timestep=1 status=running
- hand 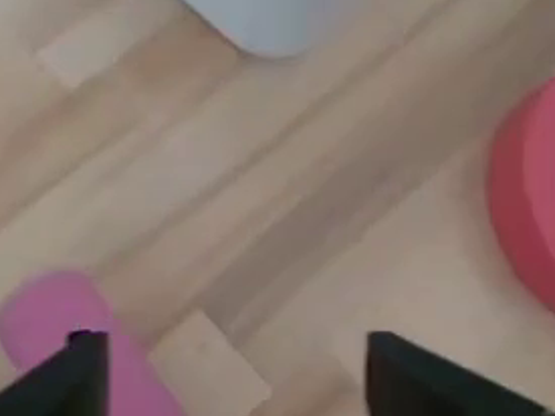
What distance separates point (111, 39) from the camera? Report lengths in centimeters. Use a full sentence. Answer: The distance from the camera to point (111, 39) is 26 centimeters.
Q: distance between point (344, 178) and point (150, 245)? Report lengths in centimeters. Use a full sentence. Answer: distance from point (344, 178) to point (150, 245) is roughly 8 centimeters
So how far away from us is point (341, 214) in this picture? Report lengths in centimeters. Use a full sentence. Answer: Along the camera's viewing axis, point (341, 214) is 27 centimeters out.
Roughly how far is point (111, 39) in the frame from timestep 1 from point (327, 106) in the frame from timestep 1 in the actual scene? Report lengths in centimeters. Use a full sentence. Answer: The straight-line distance between point (111, 39) in the frame from timestep 1 and point (327, 106) in the frame from timestep 1 is 9 centimeters.
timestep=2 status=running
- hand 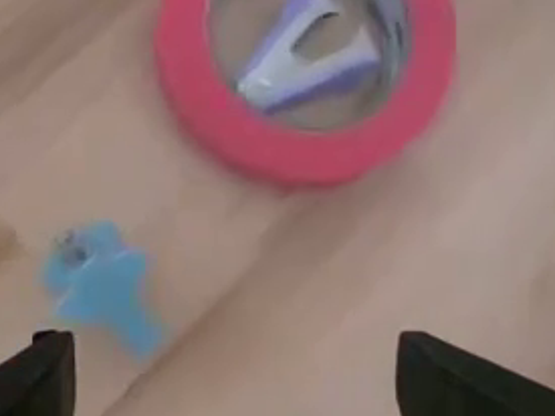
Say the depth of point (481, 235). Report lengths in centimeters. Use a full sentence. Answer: From the lens, point (481, 235) is about 30 centimeters away.
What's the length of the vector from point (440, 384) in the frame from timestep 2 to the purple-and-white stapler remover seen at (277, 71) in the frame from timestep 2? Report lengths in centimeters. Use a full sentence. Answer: The straight-line distance between point (440, 384) in the frame from timestep 2 and the purple-and-white stapler remover seen at (277, 71) in the frame from timestep 2 is 20 centimeters.
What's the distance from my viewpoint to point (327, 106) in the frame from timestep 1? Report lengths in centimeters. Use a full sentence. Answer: From the look of it, point (327, 106) in the frame from timestep 1 is 28 centimeters from the camera.
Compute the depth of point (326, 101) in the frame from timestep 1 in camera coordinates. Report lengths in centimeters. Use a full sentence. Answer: Point (326, 101) in the frame from timestep 1 is at a depth of 28 centimeters.
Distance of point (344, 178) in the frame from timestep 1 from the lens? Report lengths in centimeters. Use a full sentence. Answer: The photo places point (344, 178) in the frame from timestep 1 at a depth of 27 centimeters.
